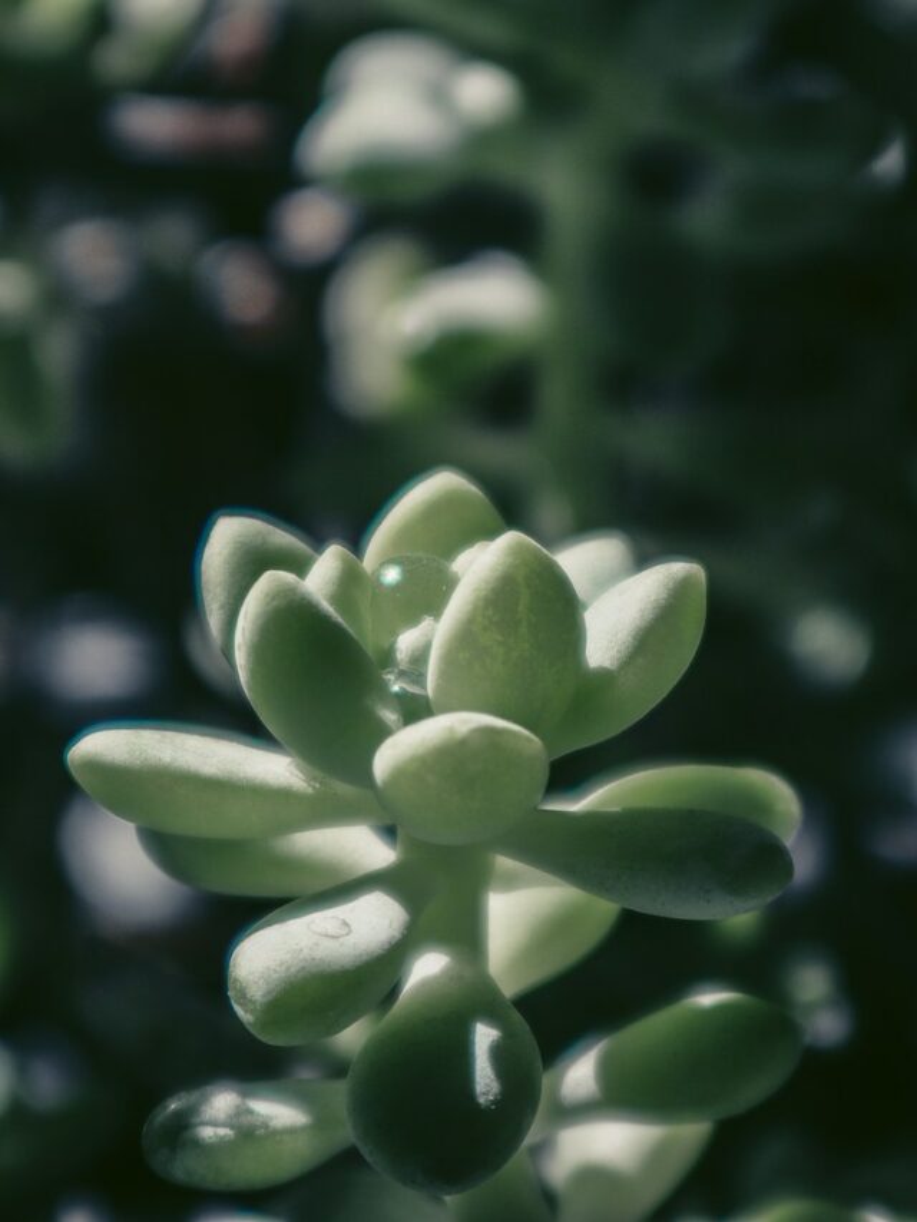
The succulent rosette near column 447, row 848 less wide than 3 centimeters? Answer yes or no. no
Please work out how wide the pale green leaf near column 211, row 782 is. ~0.7 centimeters
